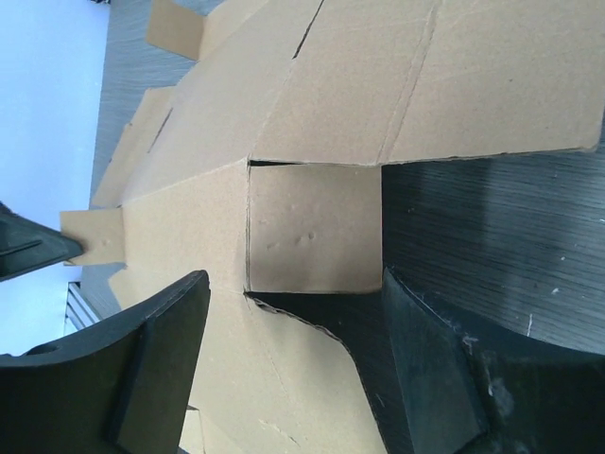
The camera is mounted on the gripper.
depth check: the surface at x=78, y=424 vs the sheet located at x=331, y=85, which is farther sheet located at x=331, y=85
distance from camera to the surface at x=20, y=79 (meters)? 0.618
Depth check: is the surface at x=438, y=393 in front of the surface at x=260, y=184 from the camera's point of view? yes
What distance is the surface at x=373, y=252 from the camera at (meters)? 0.163
